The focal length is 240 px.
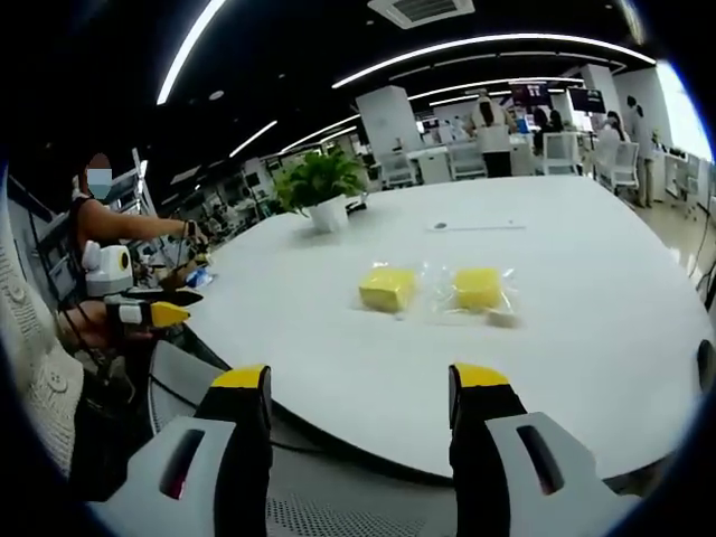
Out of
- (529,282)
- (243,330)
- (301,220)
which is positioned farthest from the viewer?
(301,220)

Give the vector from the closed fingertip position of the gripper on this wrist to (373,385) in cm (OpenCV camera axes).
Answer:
(0.7, 10.5, 15.7)

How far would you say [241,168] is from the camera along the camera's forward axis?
528.6 centimetres

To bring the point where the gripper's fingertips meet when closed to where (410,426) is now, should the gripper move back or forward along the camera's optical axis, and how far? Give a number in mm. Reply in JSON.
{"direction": "forward", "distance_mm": 88}

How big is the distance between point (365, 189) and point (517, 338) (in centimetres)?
82.6

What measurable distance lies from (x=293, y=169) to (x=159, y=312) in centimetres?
76.2

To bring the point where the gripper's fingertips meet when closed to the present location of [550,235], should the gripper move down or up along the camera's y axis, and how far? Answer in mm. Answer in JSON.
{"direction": "up", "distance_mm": 125}

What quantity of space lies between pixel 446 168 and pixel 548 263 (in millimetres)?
2992

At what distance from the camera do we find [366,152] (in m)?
5.182

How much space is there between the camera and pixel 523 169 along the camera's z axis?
2323 mm

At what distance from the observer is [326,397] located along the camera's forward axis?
0.286 metres

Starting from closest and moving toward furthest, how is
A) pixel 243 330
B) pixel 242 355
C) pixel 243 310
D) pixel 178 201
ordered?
pixel 242 355, pixel 243 330, pixel 243 310, pixel 178 201

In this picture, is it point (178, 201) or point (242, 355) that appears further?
point (178, 201)

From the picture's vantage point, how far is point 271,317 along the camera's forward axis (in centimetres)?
51.8

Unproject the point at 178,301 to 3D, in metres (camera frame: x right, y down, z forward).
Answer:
(-0.272, 0.055, 0.276)

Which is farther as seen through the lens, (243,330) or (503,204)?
(503,204)

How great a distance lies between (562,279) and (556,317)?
102 mm

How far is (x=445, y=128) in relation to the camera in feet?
15.006

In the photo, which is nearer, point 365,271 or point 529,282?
point 529,282

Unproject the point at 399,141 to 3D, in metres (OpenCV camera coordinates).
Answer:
(0.883, -2.698, 4.619)

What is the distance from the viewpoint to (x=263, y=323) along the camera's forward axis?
502mm

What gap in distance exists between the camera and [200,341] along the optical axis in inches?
20.35

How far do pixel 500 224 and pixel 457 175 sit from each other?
276.8cm

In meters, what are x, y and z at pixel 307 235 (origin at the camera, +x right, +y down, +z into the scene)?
(-0.233, -0.130, 1.027)

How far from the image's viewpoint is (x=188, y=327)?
0.609 meters

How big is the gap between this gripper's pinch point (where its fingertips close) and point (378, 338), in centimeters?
24.4

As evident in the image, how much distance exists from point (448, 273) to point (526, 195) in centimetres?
56.1
